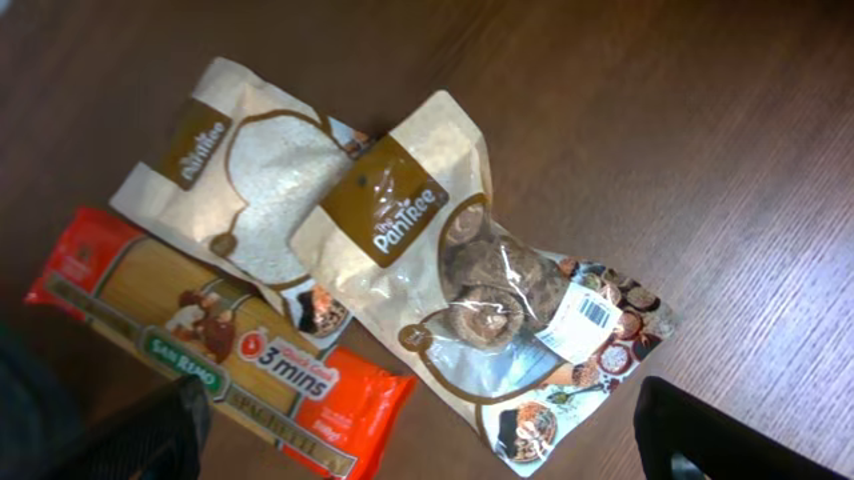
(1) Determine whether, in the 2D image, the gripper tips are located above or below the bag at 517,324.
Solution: below
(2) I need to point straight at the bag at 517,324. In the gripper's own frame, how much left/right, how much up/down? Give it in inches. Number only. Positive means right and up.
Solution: 2.4, -3.9
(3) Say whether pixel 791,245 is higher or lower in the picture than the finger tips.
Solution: higher
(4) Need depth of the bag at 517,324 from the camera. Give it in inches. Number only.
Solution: 11.3
